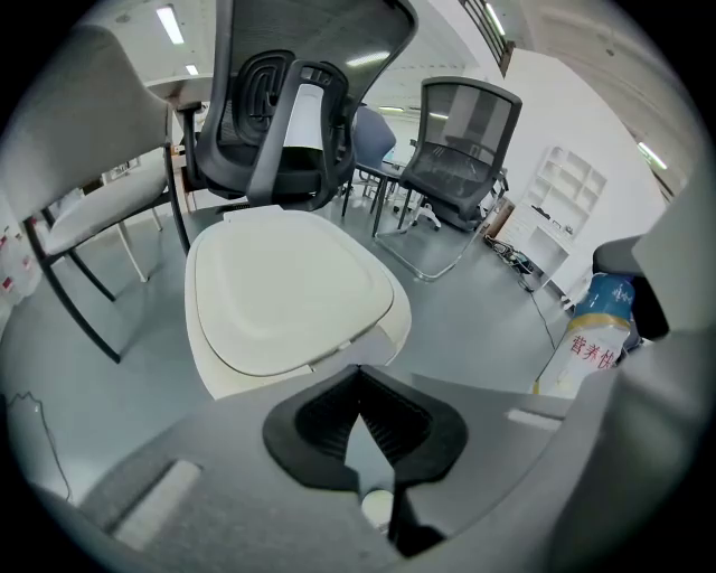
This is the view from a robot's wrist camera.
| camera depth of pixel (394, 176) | 0.90 m |
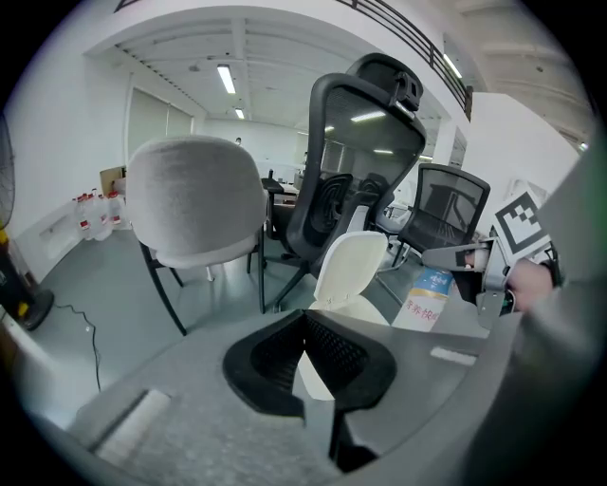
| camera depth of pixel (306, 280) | 1.01 m |
